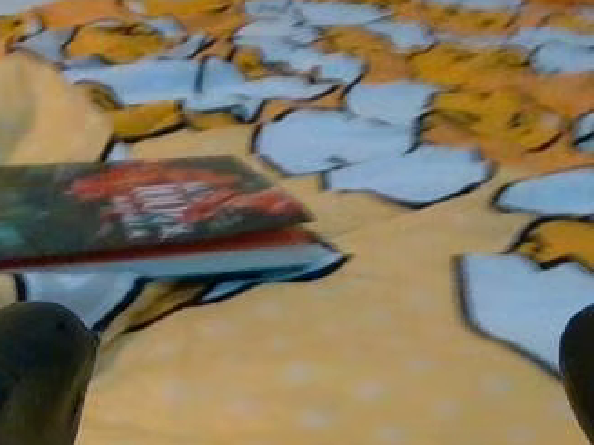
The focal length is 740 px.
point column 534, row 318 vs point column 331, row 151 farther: point column 331, row 151
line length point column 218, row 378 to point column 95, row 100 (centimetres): 32
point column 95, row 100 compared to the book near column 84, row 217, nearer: book near column 84, row 217
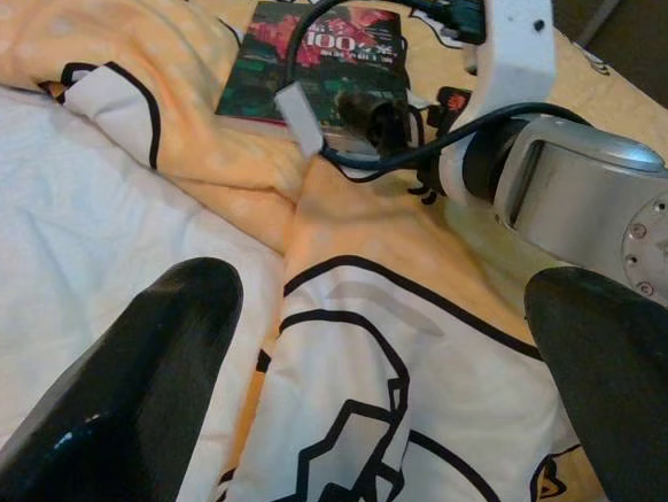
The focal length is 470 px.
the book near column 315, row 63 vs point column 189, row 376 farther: book near column 315, row 63
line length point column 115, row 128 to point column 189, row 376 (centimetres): 27
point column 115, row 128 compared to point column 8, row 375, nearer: point column 8, row 375
